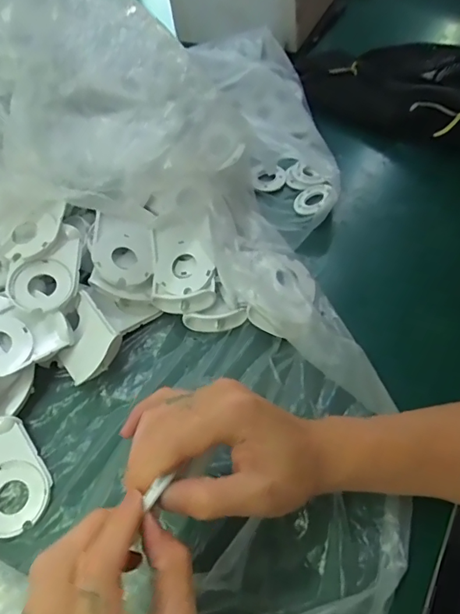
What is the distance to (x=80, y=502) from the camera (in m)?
0.34

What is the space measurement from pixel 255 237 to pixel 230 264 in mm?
91

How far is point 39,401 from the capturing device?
1.270 feet

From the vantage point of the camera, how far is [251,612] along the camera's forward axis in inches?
11.32

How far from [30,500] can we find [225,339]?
7.73 inches

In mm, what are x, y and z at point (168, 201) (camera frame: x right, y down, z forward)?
(-60, -102, 449)

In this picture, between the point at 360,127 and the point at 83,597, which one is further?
the point at 360,127

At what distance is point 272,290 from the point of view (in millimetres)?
402

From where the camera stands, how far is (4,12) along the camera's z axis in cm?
37.5

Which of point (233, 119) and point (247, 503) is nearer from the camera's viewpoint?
point (247, 503)

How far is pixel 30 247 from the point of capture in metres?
0.39

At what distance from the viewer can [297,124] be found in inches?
21.11

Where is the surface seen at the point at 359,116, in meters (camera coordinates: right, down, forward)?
(0.156, -0.230, 0.556)

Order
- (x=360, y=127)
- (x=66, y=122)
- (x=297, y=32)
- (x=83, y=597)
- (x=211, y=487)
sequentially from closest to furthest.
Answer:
(x=83, y=597)
(x=211, y=487)
(x=66, y=122)
(x=360, y=127)
(x=297, y=32)

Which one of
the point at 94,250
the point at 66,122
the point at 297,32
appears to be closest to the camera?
the point at 94,250

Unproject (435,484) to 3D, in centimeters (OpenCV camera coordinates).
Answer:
(13.0, 11.3, 29.4)

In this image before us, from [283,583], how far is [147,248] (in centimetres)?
28.9

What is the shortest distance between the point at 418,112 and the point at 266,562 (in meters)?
0.46

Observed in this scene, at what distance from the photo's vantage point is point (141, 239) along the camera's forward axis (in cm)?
42.9

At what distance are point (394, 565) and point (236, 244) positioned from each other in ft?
0.94

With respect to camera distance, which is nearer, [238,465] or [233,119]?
[238,465]

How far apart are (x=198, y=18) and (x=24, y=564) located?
2.458 ft

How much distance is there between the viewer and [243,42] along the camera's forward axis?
593 mm
